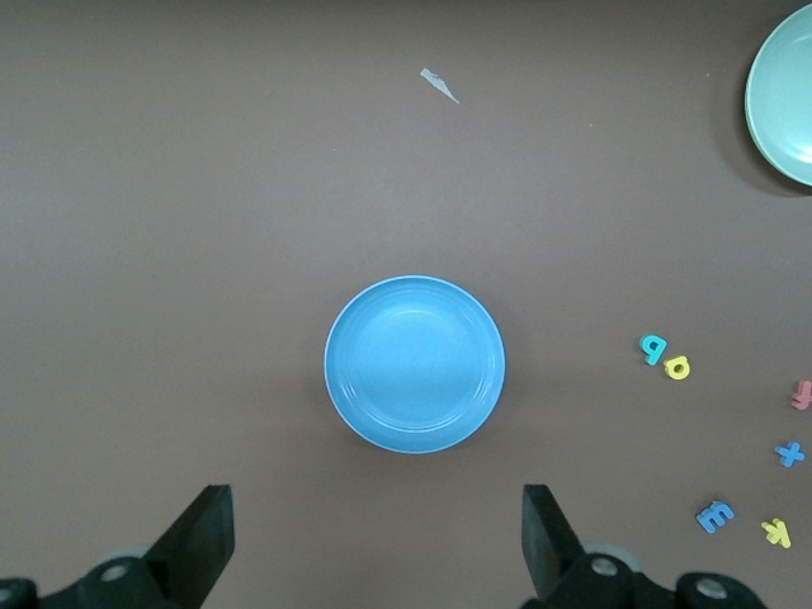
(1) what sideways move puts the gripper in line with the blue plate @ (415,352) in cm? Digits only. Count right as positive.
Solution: 1.6
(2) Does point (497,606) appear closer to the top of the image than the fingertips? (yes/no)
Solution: no
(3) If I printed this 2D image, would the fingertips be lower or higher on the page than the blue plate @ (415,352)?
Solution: lower
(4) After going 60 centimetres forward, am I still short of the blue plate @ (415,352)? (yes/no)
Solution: no
